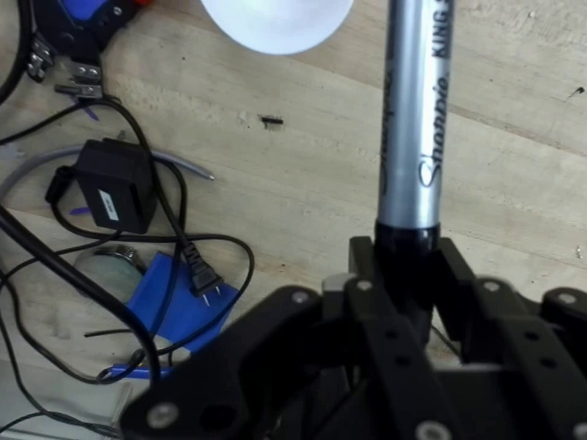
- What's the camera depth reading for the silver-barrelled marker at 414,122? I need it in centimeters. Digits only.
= 13.6
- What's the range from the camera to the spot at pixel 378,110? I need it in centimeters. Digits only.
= 31.0
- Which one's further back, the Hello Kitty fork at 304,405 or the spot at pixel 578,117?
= can't see any Hello Kitty fork
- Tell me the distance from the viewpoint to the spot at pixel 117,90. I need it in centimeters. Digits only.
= 31.4
